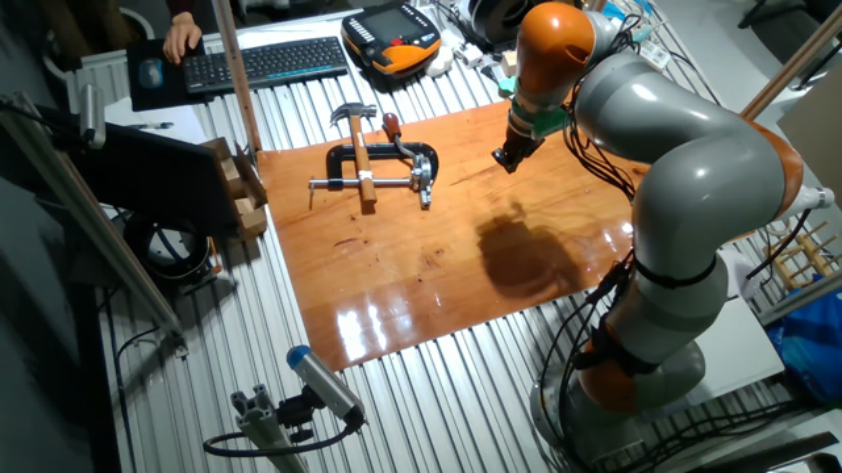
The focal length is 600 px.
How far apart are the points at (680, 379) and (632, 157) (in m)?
0.379
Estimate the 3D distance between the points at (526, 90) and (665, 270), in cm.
43.8
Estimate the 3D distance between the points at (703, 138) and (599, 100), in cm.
15.4
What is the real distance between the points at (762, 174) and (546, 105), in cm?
44.8
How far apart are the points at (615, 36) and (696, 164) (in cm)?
37.0
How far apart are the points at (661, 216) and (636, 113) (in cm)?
17.7
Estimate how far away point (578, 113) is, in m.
0.907
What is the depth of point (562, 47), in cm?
95.4
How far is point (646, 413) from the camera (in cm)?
96.6
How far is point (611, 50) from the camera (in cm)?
99.8
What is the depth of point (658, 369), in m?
0.912
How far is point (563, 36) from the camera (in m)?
0.946
